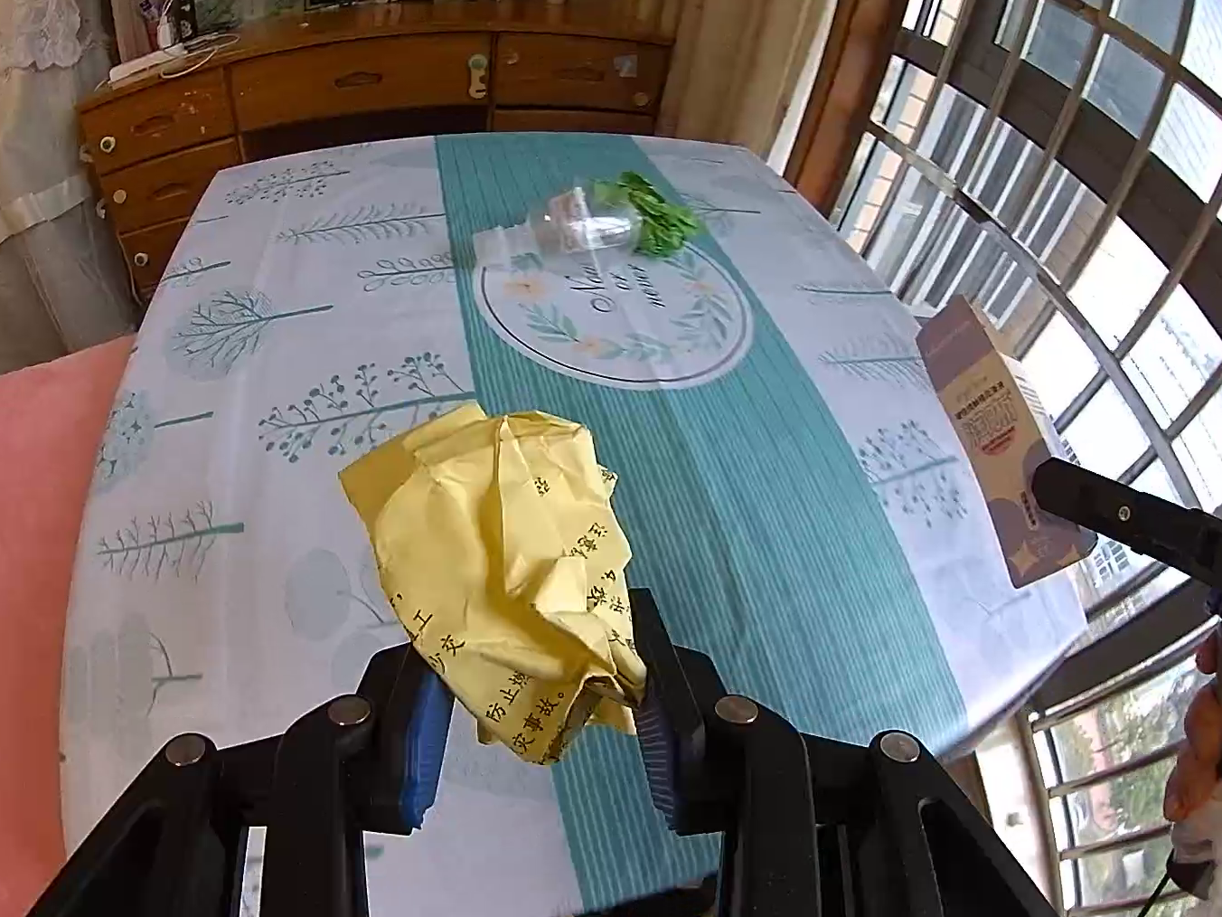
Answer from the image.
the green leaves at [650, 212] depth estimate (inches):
15.3
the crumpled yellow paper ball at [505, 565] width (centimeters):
4.4
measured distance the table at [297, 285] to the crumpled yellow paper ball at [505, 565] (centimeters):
35.7
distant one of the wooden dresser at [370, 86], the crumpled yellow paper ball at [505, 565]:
wooden dresser
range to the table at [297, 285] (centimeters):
36.7
